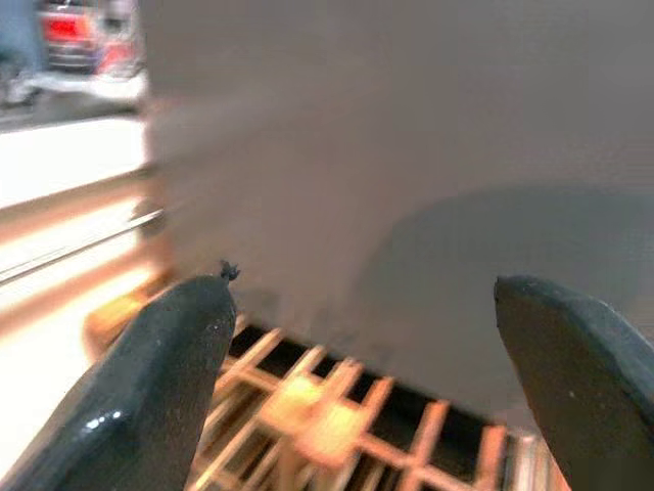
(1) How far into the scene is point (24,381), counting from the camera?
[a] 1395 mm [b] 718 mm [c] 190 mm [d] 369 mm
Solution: d
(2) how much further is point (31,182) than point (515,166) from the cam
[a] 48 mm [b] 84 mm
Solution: b
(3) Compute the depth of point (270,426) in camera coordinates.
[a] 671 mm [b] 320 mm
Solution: b
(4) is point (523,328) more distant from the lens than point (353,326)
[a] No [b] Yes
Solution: a
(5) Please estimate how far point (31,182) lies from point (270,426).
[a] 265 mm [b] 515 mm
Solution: a
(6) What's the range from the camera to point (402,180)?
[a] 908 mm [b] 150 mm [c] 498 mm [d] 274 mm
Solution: d
